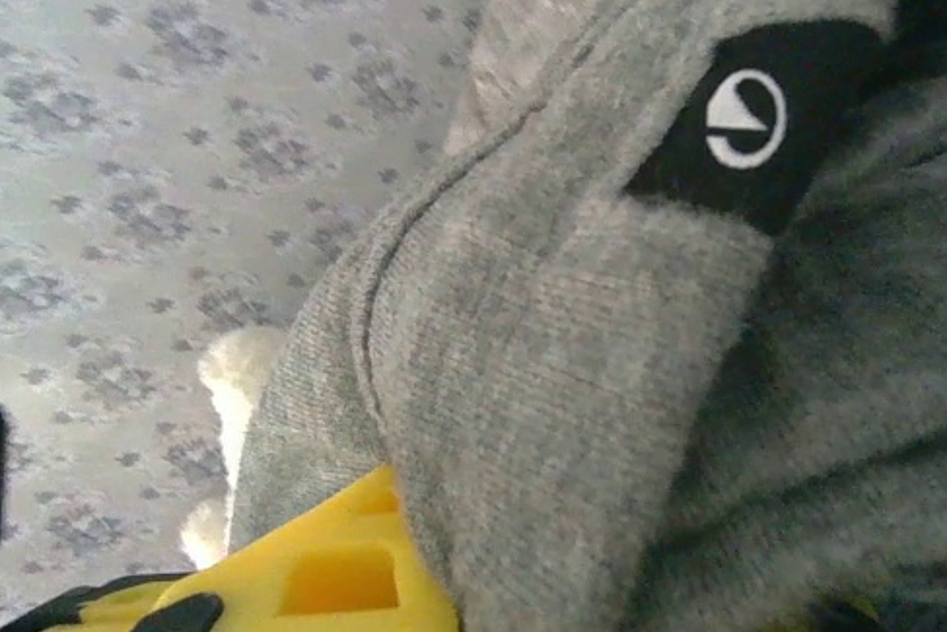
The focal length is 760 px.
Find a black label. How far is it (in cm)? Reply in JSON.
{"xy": [747, 144], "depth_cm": 6.0}
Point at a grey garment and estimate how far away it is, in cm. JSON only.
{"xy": [669, 422], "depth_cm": 5.6}
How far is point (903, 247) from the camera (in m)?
0.068
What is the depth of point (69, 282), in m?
0.460
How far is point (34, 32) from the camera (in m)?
0.415
